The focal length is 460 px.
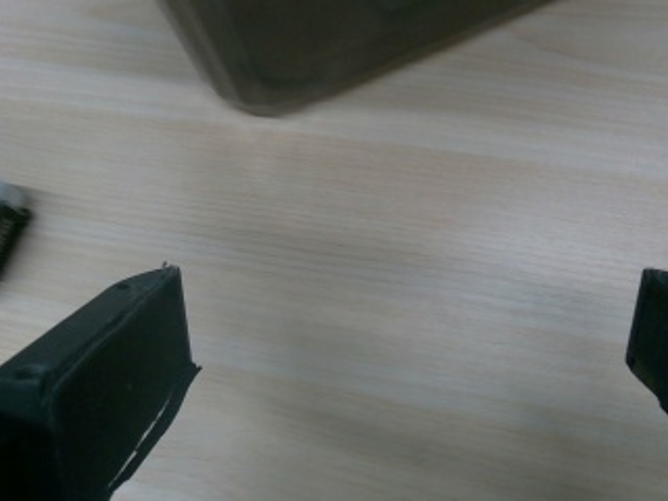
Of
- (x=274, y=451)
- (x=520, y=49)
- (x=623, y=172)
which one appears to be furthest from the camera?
(x=520, y=49)

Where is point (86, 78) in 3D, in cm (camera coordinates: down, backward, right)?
(-6.8, -18.6, -9.7)

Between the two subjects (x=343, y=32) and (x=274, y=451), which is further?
(x=343, y=32)

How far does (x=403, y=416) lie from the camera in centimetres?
11.7

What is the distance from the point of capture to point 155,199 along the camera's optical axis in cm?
15.6

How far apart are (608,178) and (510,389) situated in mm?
77

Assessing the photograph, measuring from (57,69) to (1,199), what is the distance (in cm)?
7.1

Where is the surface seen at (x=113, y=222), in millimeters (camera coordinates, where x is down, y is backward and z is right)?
(-9, -154, -72)

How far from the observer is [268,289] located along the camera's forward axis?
137mm

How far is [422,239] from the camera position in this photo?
138 mm

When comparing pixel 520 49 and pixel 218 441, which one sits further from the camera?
pixel 520 49

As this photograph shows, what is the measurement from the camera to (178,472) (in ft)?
0.39

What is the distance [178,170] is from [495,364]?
12.1cm

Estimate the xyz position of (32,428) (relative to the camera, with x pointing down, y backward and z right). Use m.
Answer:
(0.021, -0.056, -0.035)

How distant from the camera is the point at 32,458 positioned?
57 mm

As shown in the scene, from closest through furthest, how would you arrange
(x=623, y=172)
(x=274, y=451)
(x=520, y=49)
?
(x=274, y=451)
(x=623, y=172)
(x=520, y=49)

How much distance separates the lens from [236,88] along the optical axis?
0.565ft

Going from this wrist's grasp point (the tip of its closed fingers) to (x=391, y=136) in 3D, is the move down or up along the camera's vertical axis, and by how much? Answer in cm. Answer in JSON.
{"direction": "up", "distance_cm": 4.6}

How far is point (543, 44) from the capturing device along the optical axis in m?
0.17

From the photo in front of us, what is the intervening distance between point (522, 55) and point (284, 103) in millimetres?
91

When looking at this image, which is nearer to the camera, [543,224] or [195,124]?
[543,224]

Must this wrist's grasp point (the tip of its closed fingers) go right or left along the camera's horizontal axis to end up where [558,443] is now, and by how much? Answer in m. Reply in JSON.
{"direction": "right", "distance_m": 0.039}

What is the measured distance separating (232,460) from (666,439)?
0.11 meters

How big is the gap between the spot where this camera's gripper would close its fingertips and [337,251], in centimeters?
3.3

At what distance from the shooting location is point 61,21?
0.665 ft

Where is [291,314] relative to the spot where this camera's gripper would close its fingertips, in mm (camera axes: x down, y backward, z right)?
(12, -21, -29)

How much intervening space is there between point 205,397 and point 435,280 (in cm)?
7.2
